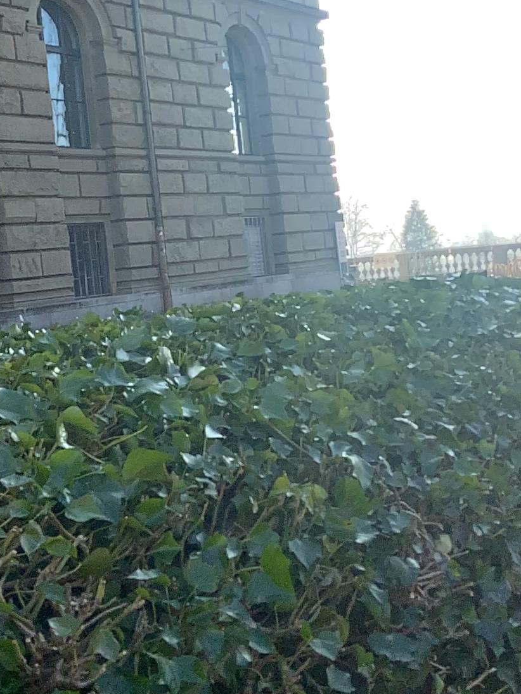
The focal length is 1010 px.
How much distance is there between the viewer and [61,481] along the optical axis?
3.74 feet

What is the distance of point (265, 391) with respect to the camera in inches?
65.7

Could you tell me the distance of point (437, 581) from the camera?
153 cm

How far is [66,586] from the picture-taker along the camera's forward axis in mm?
1066

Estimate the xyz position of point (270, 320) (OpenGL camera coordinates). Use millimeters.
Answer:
(22, 59, -2201)

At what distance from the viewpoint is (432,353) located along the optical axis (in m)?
2.32

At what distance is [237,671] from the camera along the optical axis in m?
1.15

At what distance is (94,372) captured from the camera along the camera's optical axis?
4.82 ft

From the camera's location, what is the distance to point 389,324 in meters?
2.50

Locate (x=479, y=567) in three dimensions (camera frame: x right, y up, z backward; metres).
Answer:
(0.35, -0.35, -1.66)

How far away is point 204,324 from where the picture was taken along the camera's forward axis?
205 centimetres

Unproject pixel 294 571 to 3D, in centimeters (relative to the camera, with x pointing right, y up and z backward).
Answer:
(4, -30, -139)
